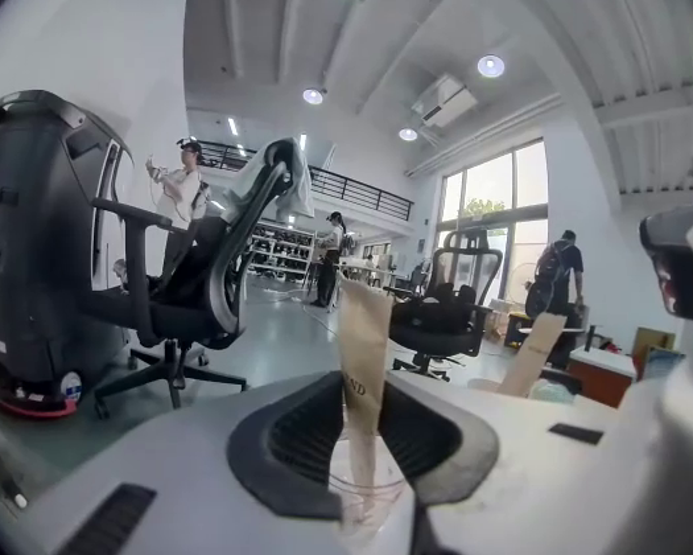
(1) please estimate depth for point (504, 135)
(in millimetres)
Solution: Approximately 3122 millimetres
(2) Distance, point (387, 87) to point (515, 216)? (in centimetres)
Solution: Approximately 459.4 centimetres
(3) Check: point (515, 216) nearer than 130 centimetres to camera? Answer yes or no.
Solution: No
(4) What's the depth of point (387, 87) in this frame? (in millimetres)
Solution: Approximately 3947 millimetres
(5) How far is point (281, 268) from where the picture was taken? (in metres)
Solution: Approximately 5.510 metres
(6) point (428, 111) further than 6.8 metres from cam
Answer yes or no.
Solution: No
